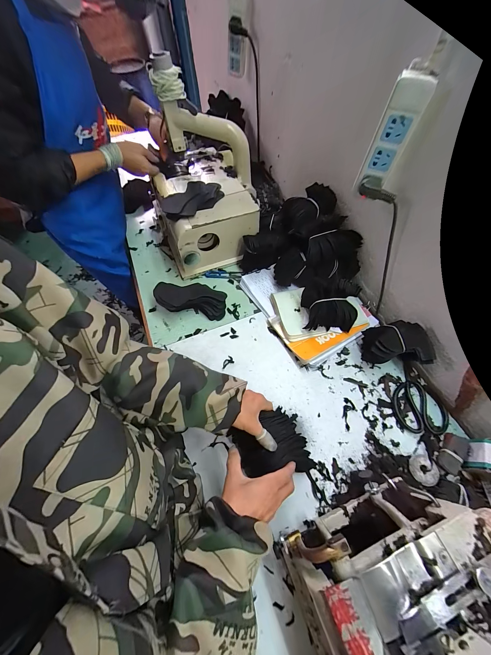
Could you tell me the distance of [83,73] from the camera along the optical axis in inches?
18.92

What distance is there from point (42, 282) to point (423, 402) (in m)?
0.656

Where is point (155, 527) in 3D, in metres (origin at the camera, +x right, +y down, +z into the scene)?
(-0.087, 0.194, 0.225)

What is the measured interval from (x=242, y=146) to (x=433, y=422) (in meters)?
0.774

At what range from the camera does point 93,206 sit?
64.4 centimetres

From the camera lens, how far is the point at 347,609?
249mm

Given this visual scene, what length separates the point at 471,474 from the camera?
0.422 metres

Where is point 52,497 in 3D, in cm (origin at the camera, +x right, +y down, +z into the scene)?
(-13.6, 11.9, 16.3)

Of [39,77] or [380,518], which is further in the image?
[39,77]

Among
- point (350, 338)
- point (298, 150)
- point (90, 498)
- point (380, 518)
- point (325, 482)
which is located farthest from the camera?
point (298, 150)

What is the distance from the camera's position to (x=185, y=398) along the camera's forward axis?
33.7 cm

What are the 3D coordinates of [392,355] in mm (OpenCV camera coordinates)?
(302, 58, 476)

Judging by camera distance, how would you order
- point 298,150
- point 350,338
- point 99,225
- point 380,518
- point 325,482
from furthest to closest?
point 298,150 > point 99,225 > point 350,338 > point 325,482 > point 380,518

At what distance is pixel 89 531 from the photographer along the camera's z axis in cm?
17.2

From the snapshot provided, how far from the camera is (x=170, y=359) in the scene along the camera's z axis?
0.350 meters

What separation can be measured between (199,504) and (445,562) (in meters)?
0.301

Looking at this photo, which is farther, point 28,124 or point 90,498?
point 28,124

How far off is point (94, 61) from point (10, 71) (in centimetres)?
34.6

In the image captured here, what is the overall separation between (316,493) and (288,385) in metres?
0.196

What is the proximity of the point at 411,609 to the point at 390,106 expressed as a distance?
64.1cm

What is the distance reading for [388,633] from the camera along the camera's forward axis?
240mm

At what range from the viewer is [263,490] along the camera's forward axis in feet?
1.034

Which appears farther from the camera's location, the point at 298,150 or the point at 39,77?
the point at 298,150
